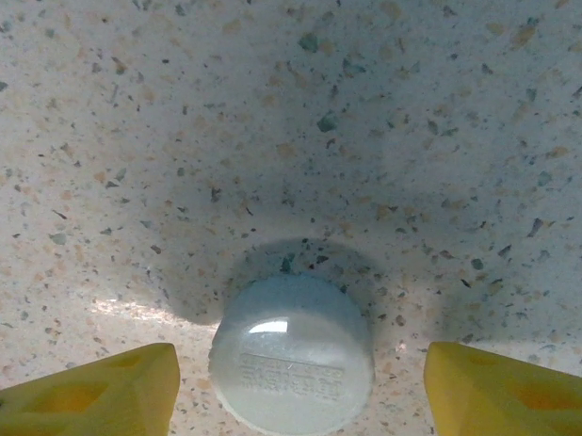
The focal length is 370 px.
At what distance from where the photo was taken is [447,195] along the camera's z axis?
86 millimetres

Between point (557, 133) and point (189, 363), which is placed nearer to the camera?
point (557, 133)

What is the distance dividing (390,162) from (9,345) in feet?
0.41

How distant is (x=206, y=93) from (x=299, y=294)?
0.167ft

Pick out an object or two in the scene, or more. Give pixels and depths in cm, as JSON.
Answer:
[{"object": "white cap", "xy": [292, 368], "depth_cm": 8.5}]

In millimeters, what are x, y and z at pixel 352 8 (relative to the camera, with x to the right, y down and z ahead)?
(13, -43, 76)

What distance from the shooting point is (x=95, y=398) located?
0.07 meters

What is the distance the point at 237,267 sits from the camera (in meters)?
0.10

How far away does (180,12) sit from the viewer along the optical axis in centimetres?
7.9

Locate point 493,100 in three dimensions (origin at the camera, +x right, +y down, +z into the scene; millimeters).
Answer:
(43, -25, 79)

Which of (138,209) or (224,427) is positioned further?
(224,427)

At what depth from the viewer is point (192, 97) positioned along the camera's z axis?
84 millimetres

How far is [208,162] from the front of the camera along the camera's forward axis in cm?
8.9

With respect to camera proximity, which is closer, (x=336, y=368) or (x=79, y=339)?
(x=336, y=368)

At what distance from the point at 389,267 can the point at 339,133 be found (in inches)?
1.42

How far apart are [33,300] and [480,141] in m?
0.13

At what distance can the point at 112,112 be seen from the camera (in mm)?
87

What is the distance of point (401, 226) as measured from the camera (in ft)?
0.29
